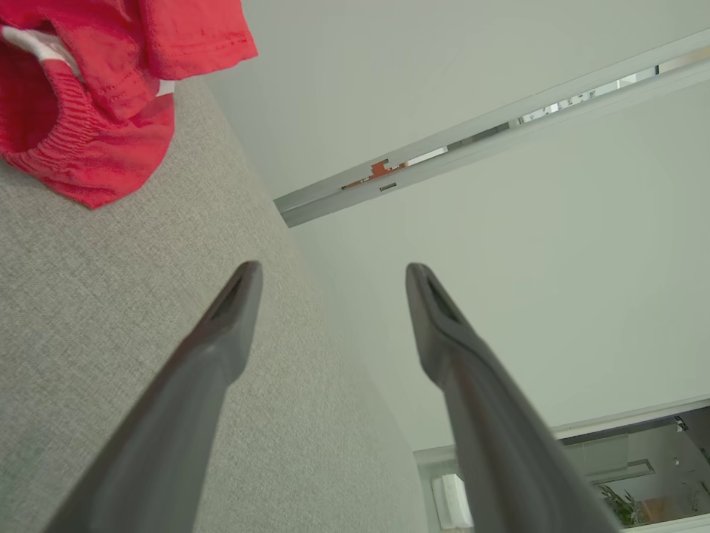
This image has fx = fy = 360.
* **farther item, the point at (470,295) vs the point at (324,126):** The point at (470,295)
* **farther item, the point at (281,505) vs the point at (486,181):** The point at (486,181)
* **farther item, the point at (305,49) vs the point at (288,514):** The point at (305,49)
* **the point at (399,374) depth (from camera):** 104.2 cm
* **point-to-point distance the point at (305,49)–the point at (288,514):** 64.6 cm
